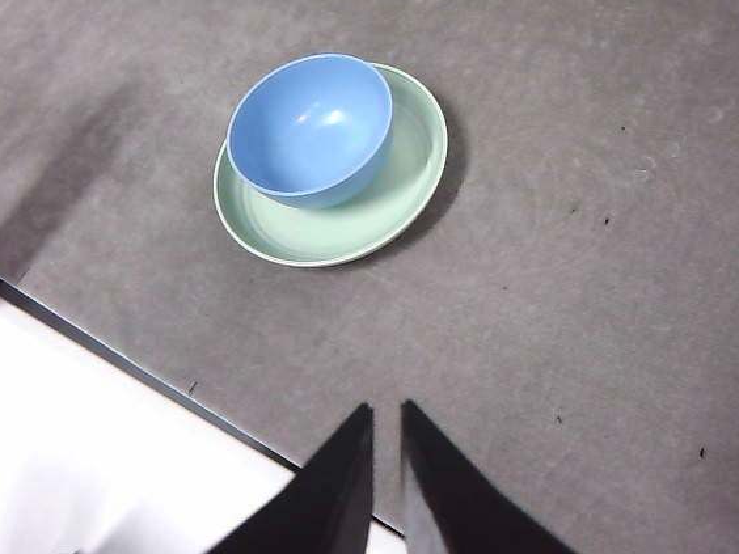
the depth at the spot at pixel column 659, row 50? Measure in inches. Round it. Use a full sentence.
Looking through the camera, the spot at pixel column 659, row 50 is about 19 inches away.
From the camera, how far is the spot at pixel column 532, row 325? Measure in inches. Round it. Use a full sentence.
From where the picture was taken, the spot at pixel column 532, row 325 is about 16 inches away.
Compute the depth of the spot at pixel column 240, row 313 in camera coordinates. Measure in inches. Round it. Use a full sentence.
The spot at pixel column 240, row 313 appears at a camera distance of 19 inches.
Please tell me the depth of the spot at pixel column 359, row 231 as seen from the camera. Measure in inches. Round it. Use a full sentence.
In this image, the depth of the spot at pixel column 359, row 231 is roughly 18 inches.
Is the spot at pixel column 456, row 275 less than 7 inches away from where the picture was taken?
no
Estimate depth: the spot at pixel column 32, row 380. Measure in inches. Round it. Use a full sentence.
The distance between the lens and the spot at pixel column 32, row 380 is 19 inches.
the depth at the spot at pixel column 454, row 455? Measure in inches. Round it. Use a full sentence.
The distance between the lens and the spot at pixel column 454, row 455 is 4 inches.
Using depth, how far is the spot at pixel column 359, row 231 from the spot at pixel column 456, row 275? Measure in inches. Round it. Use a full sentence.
The distance of the spot at pixel column 359, row 231 from the spot at pixel column 456, row 275 is about 3 inches.
